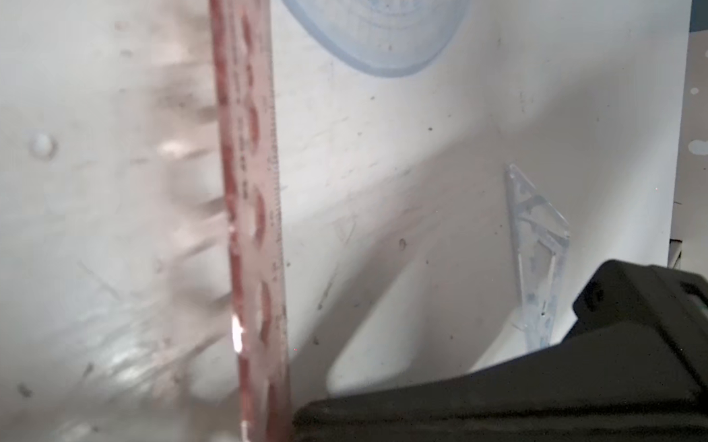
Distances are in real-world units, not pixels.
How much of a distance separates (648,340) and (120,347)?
0.11 meters

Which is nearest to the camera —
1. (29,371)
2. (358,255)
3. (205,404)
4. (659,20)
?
(29,371)

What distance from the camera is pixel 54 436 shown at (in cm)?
6.3

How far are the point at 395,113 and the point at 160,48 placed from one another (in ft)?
0.22

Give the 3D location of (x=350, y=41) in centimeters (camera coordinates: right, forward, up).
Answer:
(-0.2, 10.8, 3.9)

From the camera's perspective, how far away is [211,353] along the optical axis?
8.5 centimetres

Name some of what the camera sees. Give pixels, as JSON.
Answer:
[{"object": "clear set square", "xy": [537, 253]}]

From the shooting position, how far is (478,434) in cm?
8.8

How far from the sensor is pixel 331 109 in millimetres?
105

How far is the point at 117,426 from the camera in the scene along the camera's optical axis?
0.07 meters

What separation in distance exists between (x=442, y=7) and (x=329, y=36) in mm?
51

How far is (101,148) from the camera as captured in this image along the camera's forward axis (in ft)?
0.21

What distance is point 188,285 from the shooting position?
80 mm

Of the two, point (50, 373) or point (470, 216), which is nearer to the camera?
point (50, 373)

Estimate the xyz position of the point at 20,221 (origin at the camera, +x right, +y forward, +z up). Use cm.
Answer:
(-4.7, 5.8, 0.0)

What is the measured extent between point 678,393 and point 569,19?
6.86 inches

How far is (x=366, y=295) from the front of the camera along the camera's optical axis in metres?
0.12

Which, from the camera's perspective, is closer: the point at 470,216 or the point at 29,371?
the point at 29,371
